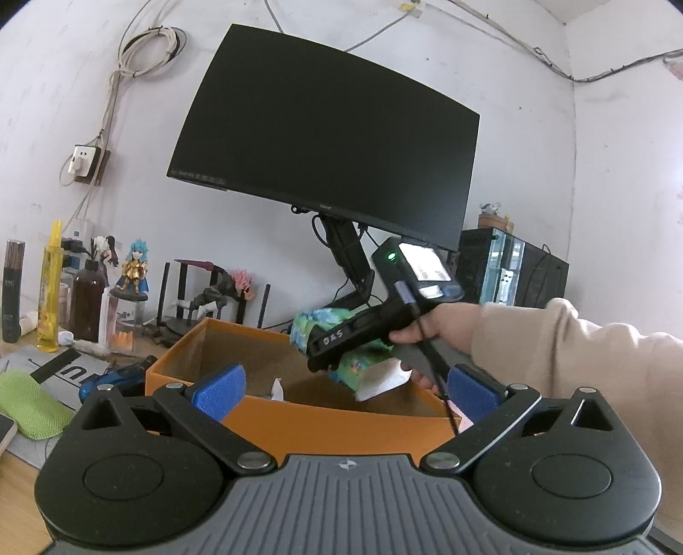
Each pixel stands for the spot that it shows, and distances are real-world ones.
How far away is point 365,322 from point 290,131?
393 mm

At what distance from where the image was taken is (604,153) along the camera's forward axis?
905 millimetres

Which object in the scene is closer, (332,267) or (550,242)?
(332,267)

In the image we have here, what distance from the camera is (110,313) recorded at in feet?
1.461

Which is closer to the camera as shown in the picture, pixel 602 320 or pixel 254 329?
pixel 254 329

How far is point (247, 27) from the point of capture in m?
0.445

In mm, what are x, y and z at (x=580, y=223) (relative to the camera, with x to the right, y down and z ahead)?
(930, -278, 1022)

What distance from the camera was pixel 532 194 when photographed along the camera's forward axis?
99.4cm

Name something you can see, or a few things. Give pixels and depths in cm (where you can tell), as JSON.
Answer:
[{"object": "orange box", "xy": [342, 419], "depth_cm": 24.6}, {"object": "black monitor", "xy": [325, 145], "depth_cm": 53.3}, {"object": "tissue pack", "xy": [325, 320]}, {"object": "green cloth", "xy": [34, 406]}]

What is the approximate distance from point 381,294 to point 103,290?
670 mm

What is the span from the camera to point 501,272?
0.765 m

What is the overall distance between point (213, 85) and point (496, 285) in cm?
78.8

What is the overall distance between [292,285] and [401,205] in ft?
1.154

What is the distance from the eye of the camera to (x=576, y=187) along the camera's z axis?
1050 millimetres

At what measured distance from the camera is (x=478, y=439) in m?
0.064

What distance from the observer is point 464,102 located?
88.2 cm

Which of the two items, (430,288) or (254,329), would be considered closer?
(430,288)

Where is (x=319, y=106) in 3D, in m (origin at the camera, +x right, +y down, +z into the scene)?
(-0.058, -0.345, 0.518)
